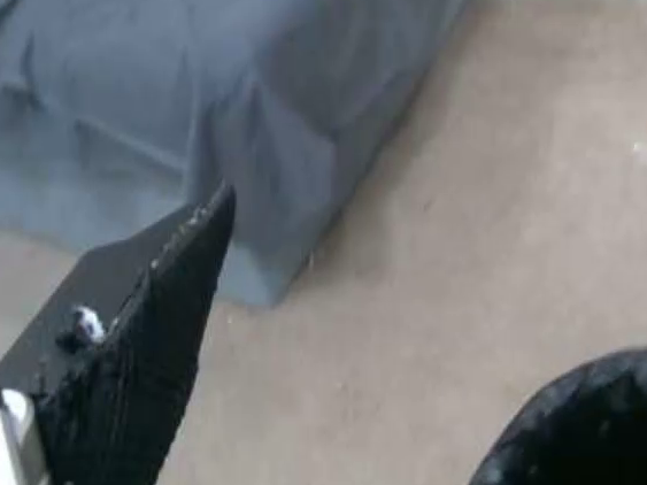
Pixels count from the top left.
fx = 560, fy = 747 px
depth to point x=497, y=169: 81 cm
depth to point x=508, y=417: 56 cm
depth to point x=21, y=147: 81 cm
